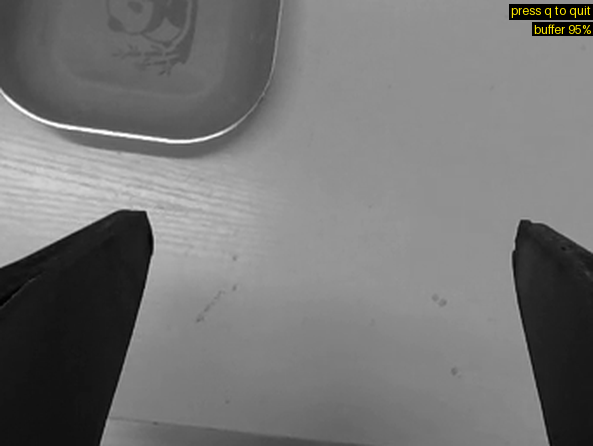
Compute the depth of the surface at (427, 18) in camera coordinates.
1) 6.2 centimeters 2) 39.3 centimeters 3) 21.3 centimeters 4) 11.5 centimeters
2)
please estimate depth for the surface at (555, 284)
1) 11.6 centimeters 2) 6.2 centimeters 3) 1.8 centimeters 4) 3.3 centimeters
1)
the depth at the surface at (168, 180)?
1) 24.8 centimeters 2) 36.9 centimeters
2)
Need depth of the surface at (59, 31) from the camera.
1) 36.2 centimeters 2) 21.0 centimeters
1)
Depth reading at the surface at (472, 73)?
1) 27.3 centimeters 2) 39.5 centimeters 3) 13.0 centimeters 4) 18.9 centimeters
2)
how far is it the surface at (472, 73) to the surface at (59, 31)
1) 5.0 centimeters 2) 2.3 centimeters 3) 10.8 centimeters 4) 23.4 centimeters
4)
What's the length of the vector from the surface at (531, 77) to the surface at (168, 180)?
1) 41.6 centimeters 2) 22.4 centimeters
2)
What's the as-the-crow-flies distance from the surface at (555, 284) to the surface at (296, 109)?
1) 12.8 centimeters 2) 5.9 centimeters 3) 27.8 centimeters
3)
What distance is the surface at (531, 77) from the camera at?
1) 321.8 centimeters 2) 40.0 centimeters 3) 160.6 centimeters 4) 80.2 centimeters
2)
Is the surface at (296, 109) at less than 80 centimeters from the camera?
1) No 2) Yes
2)
